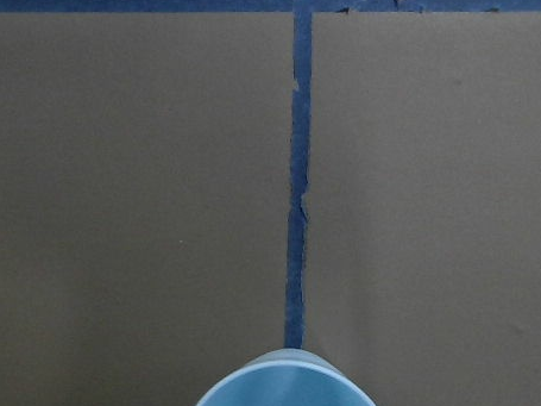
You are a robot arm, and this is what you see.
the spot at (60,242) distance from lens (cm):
28
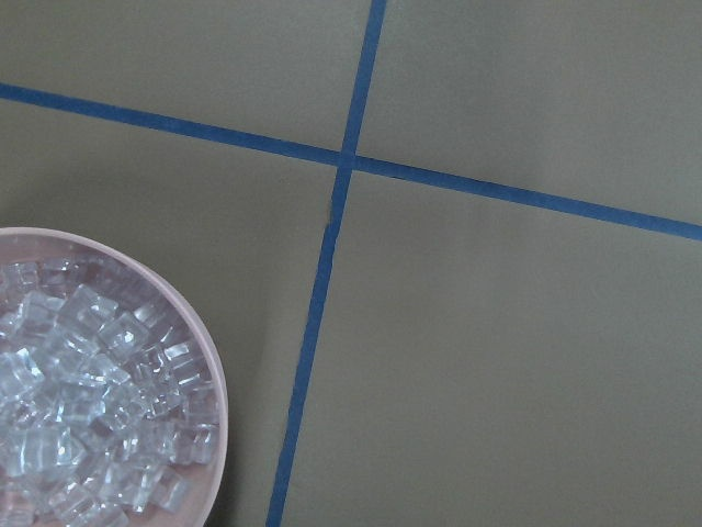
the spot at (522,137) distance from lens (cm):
35
